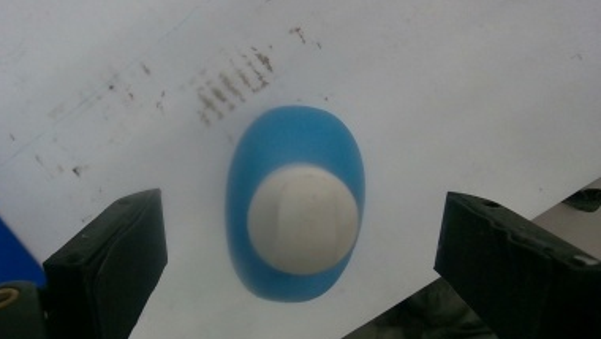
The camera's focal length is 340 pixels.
From where the picture was taken, the white cap is about 9.3 cm away.
Measured across, the white cap comes to 3.2 cm.
